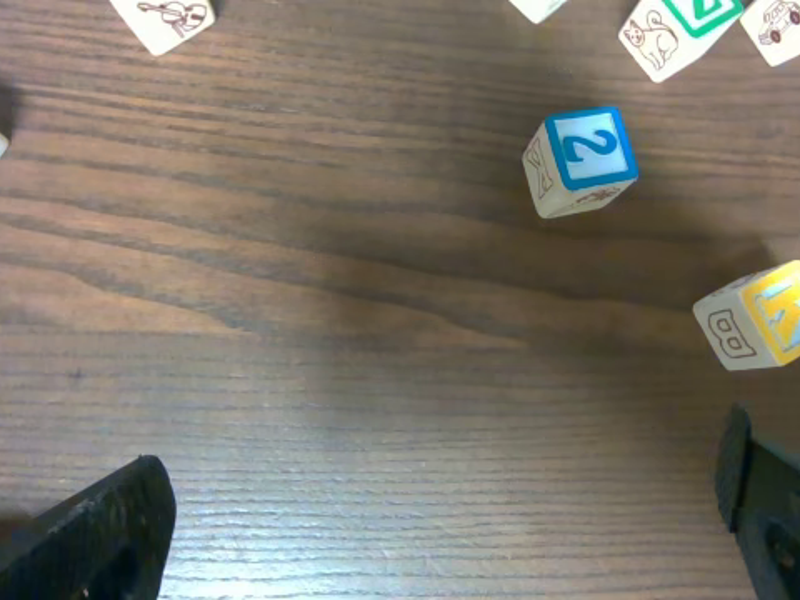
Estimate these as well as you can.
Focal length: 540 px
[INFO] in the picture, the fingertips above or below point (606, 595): above
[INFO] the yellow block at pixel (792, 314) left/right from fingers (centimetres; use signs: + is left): -12.7
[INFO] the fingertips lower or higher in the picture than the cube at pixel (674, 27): lower
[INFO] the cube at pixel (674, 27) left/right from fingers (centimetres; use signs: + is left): -9.5
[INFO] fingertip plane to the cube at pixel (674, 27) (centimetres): 16.9
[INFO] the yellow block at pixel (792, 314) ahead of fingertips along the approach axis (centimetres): 10.0
